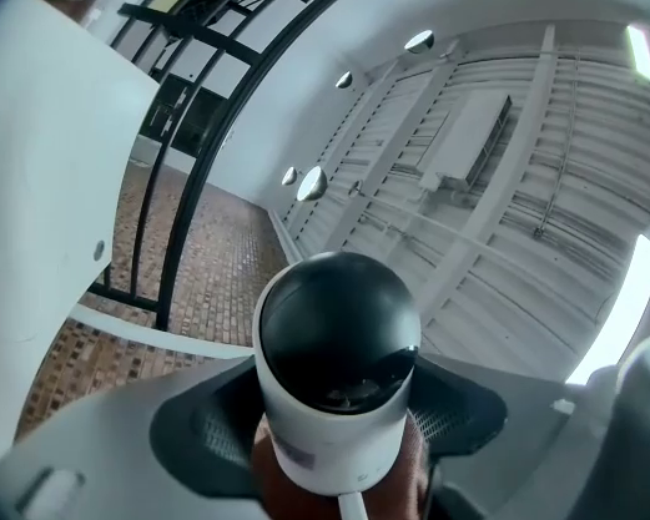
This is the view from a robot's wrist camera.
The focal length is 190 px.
Work out how far the spot at <166, 237> is from the camera's viewpoint. I need it in meters. Answer in JSON. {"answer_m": 1.81}
Estimate the camera's range to the spot at <455, 292>. I need it in meters. Answer in JSON. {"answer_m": 1.52}
Tell me the distance from the viewpoint to the spot at <431, 322>. I need it in meters. Answer in JSON. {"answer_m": 1.62}
Compute the norm of the vector from the spot at <292, 226> to the spot at <166, 237>. I need it in meters. Answer in JSON. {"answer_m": 3.18}
Which one is closer to the lens, the spot at <292, 226> or the spot at <237, 302>, in this image? Answer in JSON. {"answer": "spot at <237, 302>"}
